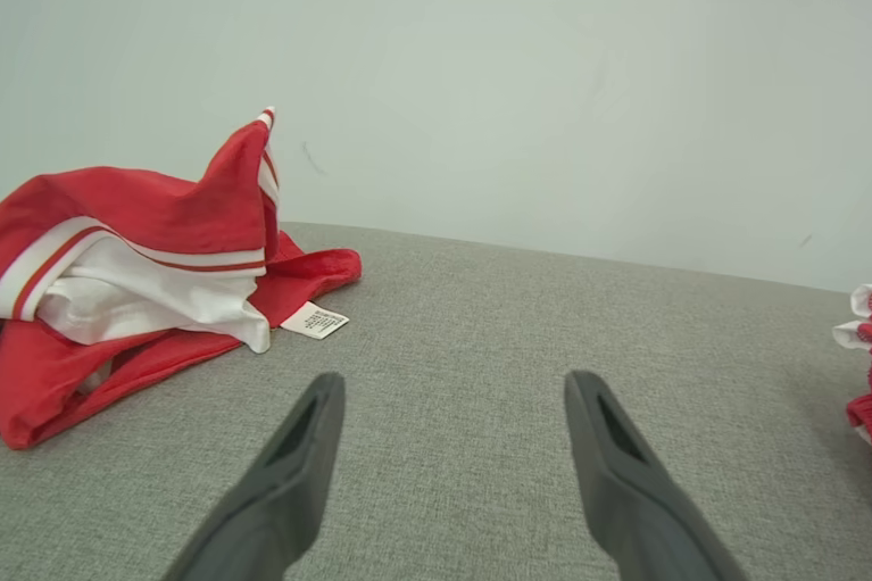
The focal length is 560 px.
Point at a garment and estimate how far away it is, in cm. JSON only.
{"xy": [126, 268], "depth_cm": 26.2}
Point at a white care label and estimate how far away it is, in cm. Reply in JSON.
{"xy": [314, 323], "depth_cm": 31.8}
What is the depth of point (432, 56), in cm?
55.1
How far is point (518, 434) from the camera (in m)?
0.249
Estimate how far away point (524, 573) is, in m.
0.196
